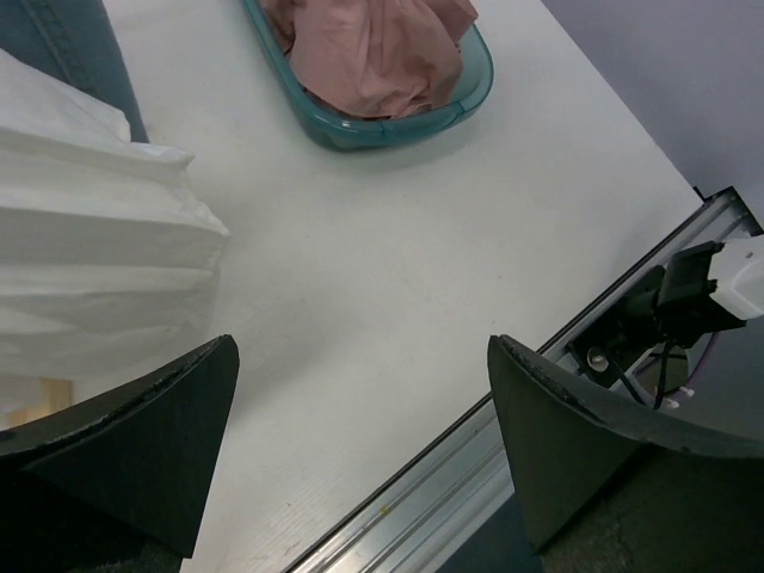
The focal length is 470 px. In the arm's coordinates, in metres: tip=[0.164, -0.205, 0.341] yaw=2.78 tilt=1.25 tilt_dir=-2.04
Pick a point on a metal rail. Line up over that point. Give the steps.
Metal rail: pixel (478, 478)
Spot straight below the gripper: (276, 421)
Error right in the image ≈ 0.209 m
Error up in the image ≈ -0.050 m
Image right, in the arm's axes = (cos(yaw), sin(yaw)) = (cos(2.78), sin(2.78)) = (-0.935, 0.354)
Image up, in the arm's axes = (-sin(yaw), cos(yaw)) = (-0.354, -0.935)
Move = error right * image right + error up * image up = 0.209 * (-0.935, 0.354) + (-0.050) * (-0.354, -0.935) = (-0.178, 0.121) m
Target = tip + move = (0.164, -0.205) + (-0.178, 0.121) = (-0.014, -0.084) m
Length of the move = sqrt((-0.178)^2 + 0.121^2) = 0.215 m
Lined up before the move (within 0.02 m)? 0.215 >= 0.02, so no
